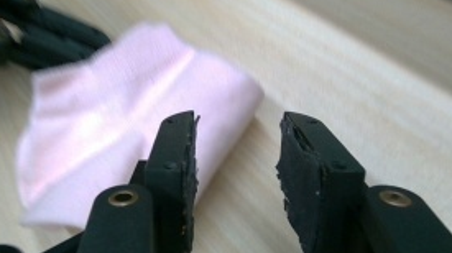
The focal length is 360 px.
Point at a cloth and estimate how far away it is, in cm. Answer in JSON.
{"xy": [106, 97], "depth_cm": 15.8}
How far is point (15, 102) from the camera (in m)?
0.200
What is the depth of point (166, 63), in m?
0.160
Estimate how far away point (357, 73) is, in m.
0.159
